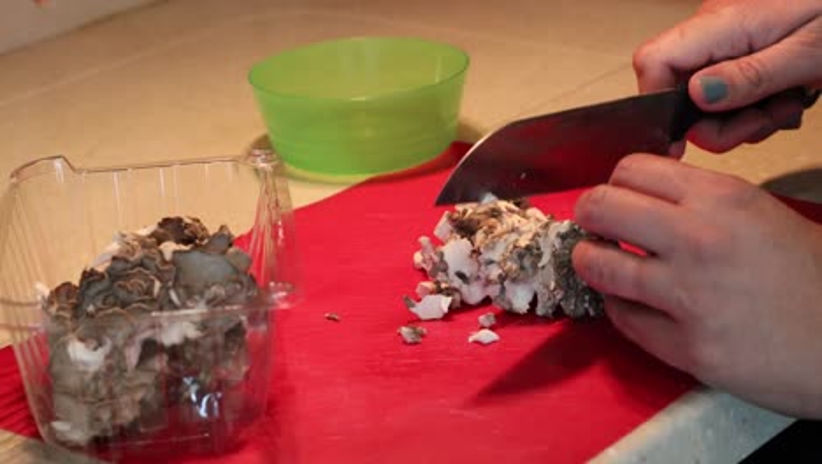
<question>How far does the green plastic bowl extend at its longest in cm? A rough figure will do.</question>
<answer>14 centimetres</answer>
<question>Could you tell me whether the stainless steel blade seen at (569, 146) would fit into a gap 8.9 centimetres wide?</question>
<answer>yep</answer>
<question>Estimate depth: the stainless steel blade seen at (569, 146). (in cm) A rough figure will do.</question>
<answer>109 centimetres</answer>
